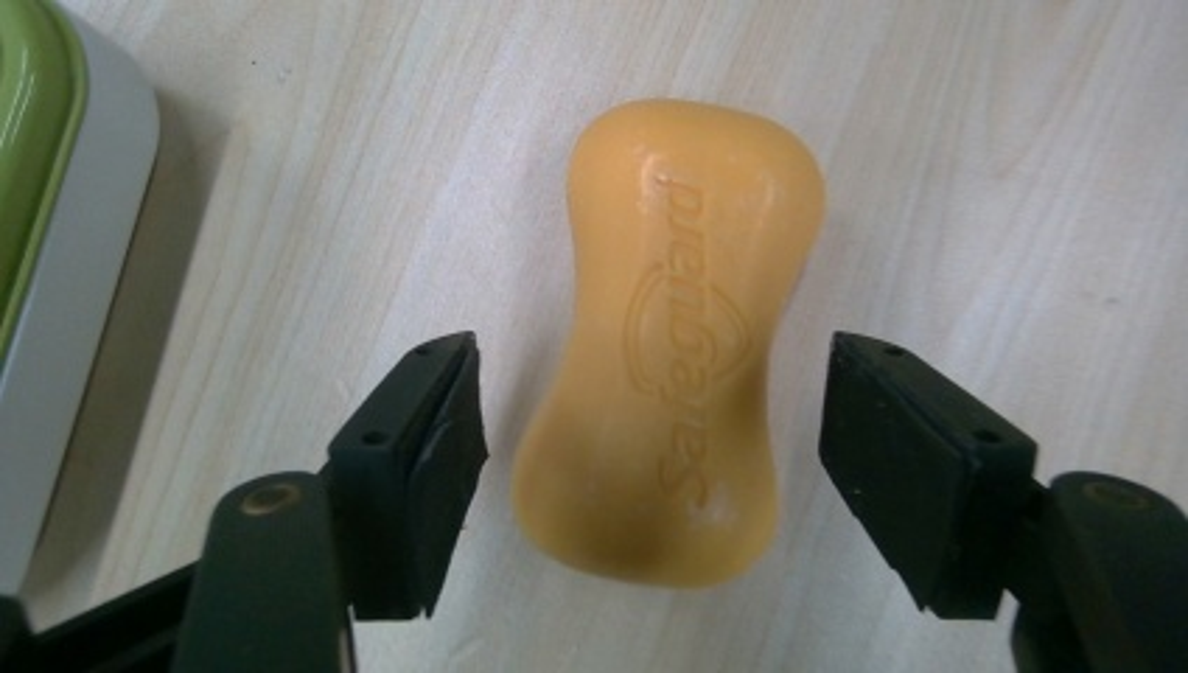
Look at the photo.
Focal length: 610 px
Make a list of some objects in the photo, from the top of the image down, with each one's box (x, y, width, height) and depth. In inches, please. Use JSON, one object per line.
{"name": "green and white box", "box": [0, 0, 160, 594], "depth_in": 4.2}
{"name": "orange soap bar", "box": [513, 101, 311, 485], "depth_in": 4.3}

